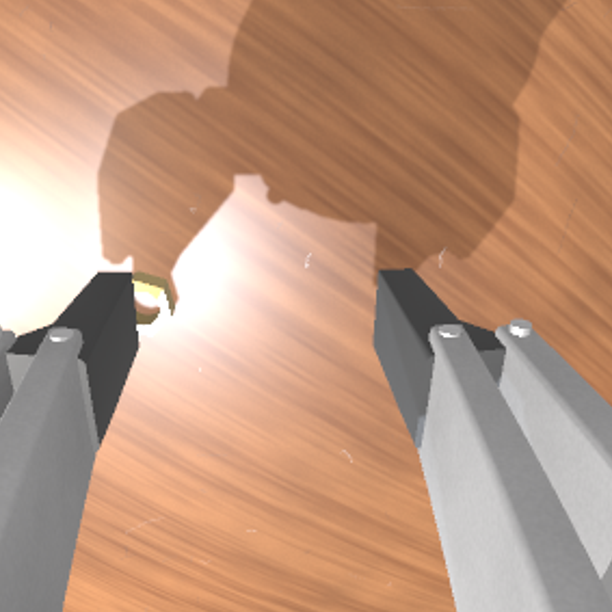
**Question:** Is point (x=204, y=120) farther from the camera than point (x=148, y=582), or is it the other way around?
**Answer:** As for point (x=204, y=120) and point (x=148, y=582), the farther away is point (x=148, y=582).

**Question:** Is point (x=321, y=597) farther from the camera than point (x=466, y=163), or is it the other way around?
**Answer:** As for point (x=321, y=597) and point (x=466, y=163), the farther away is point (x=321, y=597).

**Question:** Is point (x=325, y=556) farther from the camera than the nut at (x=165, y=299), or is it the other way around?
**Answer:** As for point (x=325, y=556) and the nut at (x=165, y=299), the farther away is point (x=325, y=556).

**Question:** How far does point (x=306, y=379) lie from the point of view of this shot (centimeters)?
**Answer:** Seen from the camera, point (x=306, y=379) lies at a depth of 18.3 cm.

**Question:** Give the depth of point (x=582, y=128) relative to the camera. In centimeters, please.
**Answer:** The distance from the camera to point (x=582, y=128) is 16.0 cm.

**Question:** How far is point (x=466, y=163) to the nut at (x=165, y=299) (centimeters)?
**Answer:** The segment joining point (x=466, y=163) and the nut at (x=165, y=299) has a length of 9.7 cm.

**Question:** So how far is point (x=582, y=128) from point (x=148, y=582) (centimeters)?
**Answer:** The actual distance between point (x=582, y=128) and point (x=148, y=582) is close to 23.9 cm.

